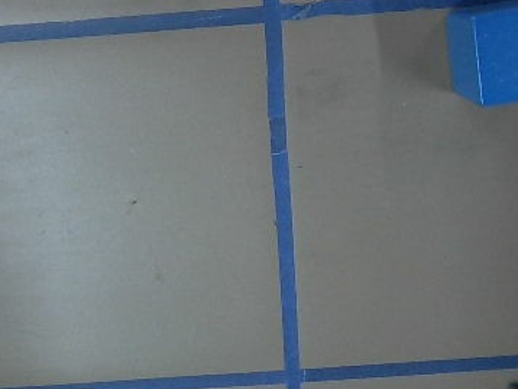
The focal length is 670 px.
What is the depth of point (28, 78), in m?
0.401
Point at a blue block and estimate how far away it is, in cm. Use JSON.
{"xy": [510, 46], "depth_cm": 34.6}
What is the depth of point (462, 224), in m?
0.422
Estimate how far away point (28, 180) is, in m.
0.416
